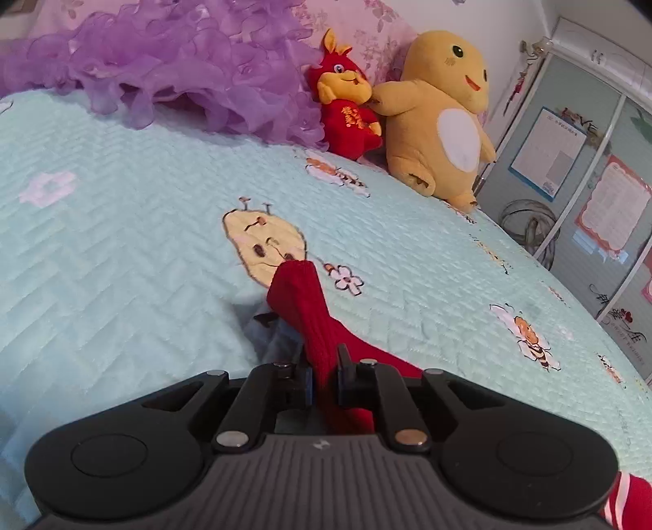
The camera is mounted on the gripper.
- point (108, 81) to the yellow plush toy at (439, 113) dist: 827 mm
- Distance (point (77, 376), the small red plush toy at (346, 110)): 709 mm
- point (118, 58) observed depth: 265 mm
- depth of the small red plush toy at (346, 110): 630 mm
- which farther point (135, 336) vs the yellow plush toy at (439, 113): the yellow plush toy at (439, 113)
